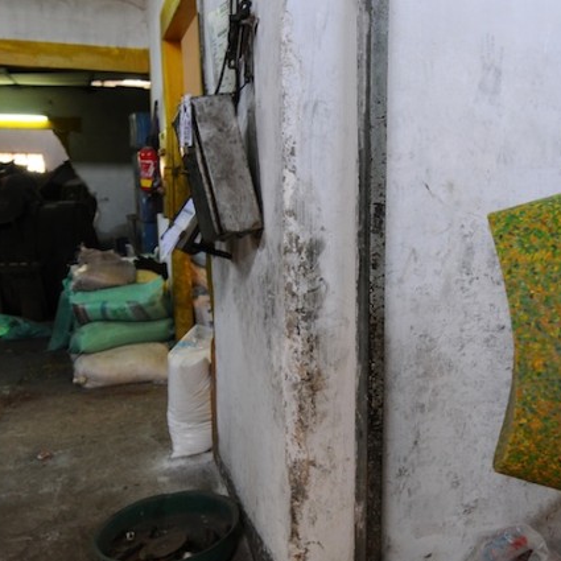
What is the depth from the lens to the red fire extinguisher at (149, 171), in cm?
467.6
